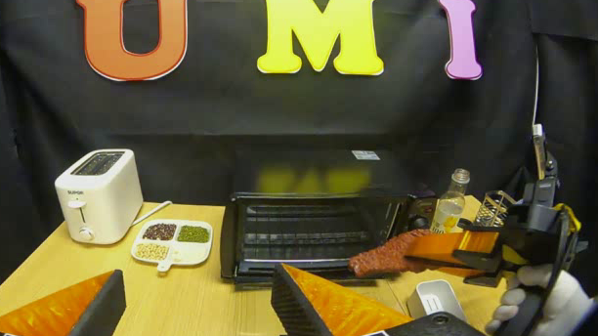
The point at 30,231 has a depth from the camera of 67.0 cm.
The point at 411,12 lies at roughly 78.2 cm from the camera.
In camera coordinates, the point at 317,77 has a depth of 81.5 cm.
Looking through the camera, the point at 373,14 is about 77.7 cm away.
Taking depth into account, the point at 30,231 and the point at 411,12 are 138.1 cm apart.
In this image, the depth of the point at 405,211 is roughly 49.8 cm.
From the lens, the point at 24,20 is about 48.2 cm away.
